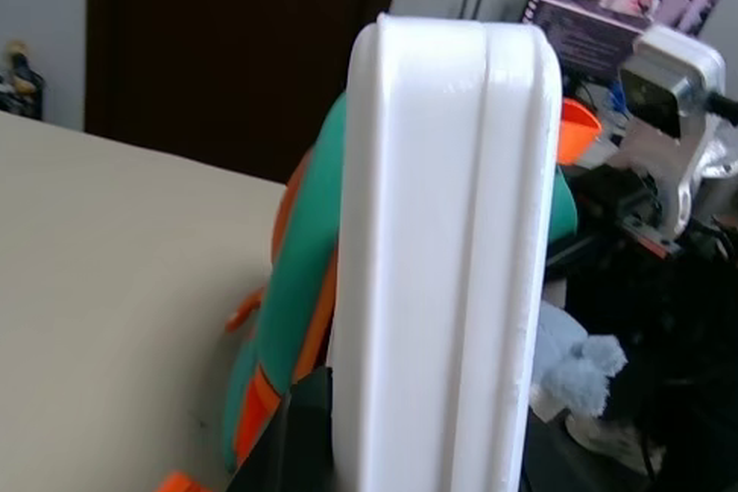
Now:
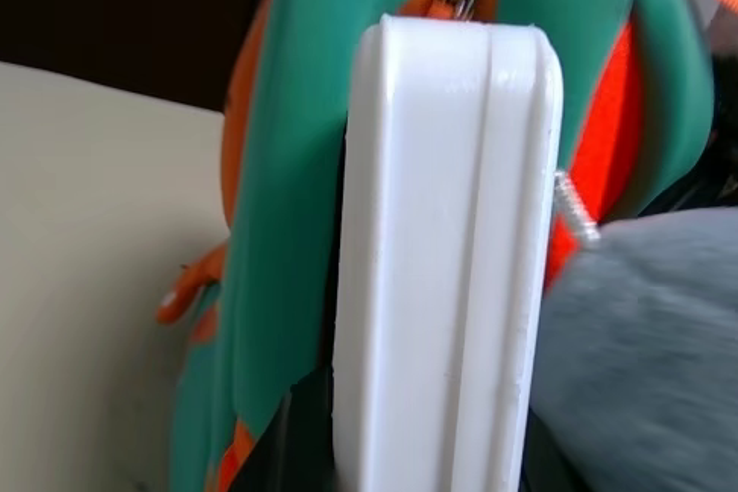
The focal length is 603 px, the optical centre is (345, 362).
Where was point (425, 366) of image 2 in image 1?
moved
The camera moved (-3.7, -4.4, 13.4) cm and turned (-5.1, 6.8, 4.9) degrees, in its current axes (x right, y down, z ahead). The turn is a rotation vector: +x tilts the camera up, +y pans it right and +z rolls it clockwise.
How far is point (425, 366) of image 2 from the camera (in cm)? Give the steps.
In image 1: it moved, so can't triangulate
Depth by eye ≈ 8.4 cm
